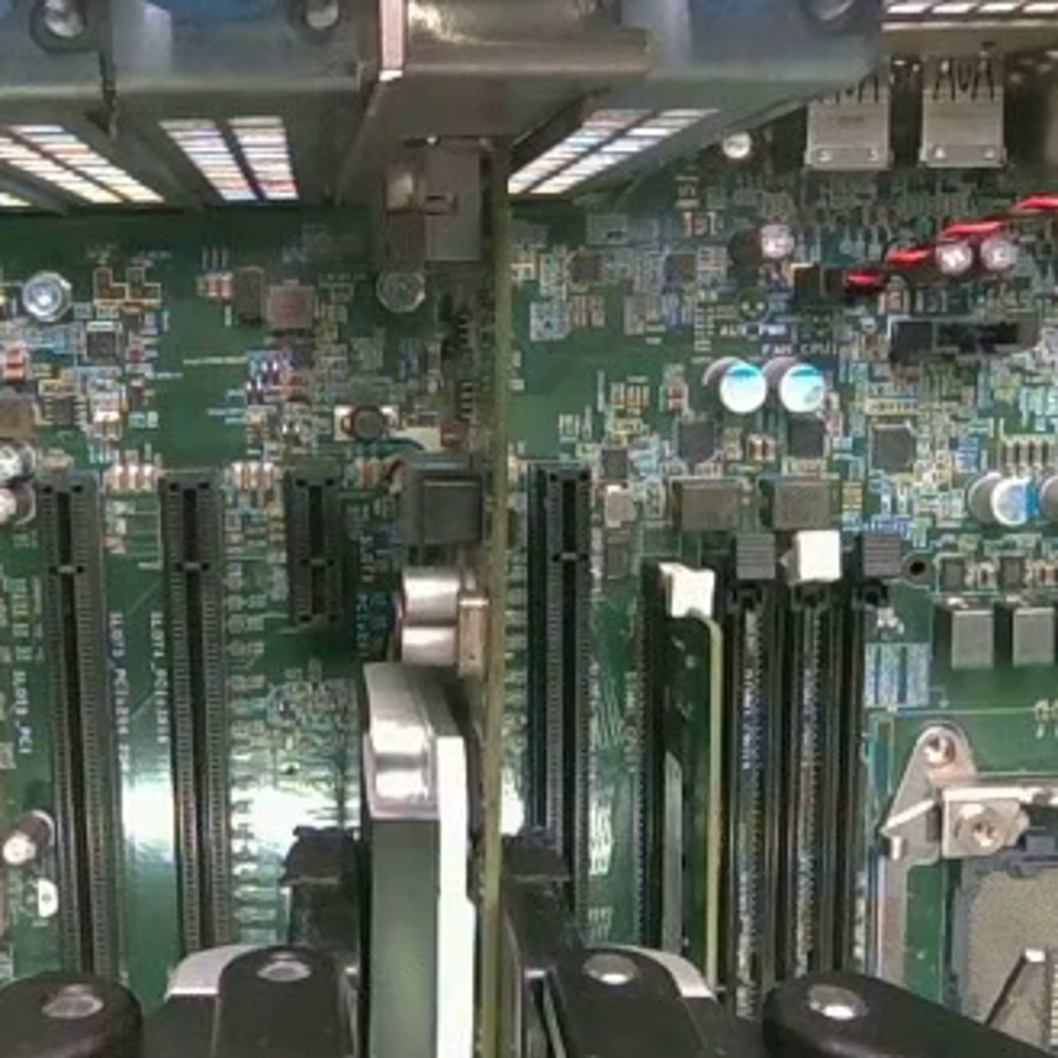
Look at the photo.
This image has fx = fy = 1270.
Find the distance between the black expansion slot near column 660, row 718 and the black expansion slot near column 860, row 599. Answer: 3.9 centimeters
